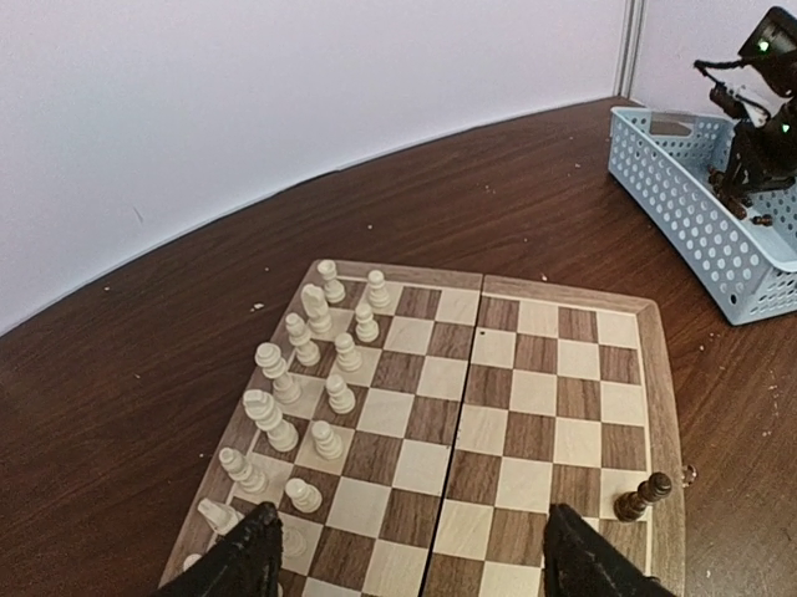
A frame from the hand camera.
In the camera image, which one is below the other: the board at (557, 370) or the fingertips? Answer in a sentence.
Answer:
In the camera image, the fingertips are below the board at (557, 370).
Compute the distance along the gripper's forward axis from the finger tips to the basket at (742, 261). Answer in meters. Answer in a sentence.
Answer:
The fingertips would draw level with the basket at (742, 261) after a forward move of 0.201m.
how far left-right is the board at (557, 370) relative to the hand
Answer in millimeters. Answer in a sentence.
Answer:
The left-right offset of the board at (557, 370) with respect to the end effector is 94mm right.
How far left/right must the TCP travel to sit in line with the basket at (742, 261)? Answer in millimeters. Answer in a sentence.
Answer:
The horizontal offset in the image from the tool tip to the basket at (742, 261) is 270mm right.
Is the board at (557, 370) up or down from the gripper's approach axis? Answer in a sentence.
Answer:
To aim directly at the board at (557, 370), the end effector must shift, in its own frame, down.
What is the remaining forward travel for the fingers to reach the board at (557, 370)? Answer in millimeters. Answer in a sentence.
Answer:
The forward offset of the board at (557, 370) from the gripper's fingertips along the gripper's pointing direction is 160mm.
